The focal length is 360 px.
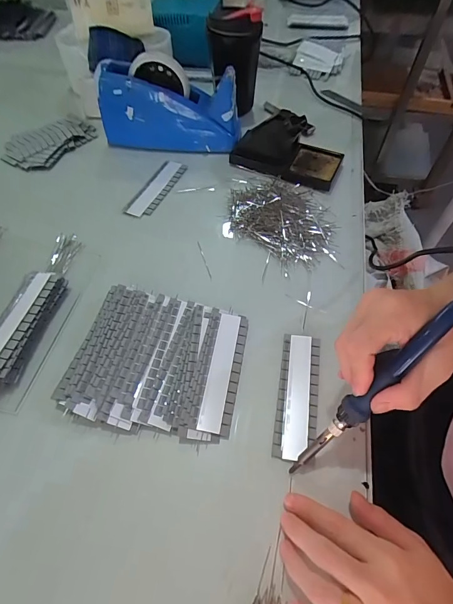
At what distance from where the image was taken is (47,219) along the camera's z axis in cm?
48.8

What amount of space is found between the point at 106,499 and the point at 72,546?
0.05 m

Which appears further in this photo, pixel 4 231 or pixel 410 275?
pixel 410 275

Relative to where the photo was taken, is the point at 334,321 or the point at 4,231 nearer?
the point at 334,321

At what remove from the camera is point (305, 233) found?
18.44 inches

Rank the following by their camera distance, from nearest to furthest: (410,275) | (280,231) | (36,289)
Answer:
(36,289), (280,231), (410,275)

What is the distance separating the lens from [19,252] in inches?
18.28

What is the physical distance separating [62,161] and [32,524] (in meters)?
0.48

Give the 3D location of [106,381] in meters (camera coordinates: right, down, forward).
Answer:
(-0.116, 0.076, 0.343)

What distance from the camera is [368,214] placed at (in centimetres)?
98.6

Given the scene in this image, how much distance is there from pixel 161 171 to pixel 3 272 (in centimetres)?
26.0

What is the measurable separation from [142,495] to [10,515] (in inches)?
4.75

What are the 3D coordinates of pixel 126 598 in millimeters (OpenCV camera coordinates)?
(-89, 265, 318)

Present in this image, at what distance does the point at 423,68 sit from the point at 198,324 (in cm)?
155.2

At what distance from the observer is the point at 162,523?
0.36 meters

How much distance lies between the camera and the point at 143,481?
14.84 inches

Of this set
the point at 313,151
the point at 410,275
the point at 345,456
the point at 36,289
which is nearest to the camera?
the point at 345,456

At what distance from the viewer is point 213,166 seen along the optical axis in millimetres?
554

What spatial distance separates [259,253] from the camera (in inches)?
17.85

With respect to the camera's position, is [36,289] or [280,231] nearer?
[36,289]

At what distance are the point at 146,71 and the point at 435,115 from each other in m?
1.30

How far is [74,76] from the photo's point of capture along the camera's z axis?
2.038 ft

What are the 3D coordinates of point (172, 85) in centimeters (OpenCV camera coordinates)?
(-7.7, -30.7, 50.5)
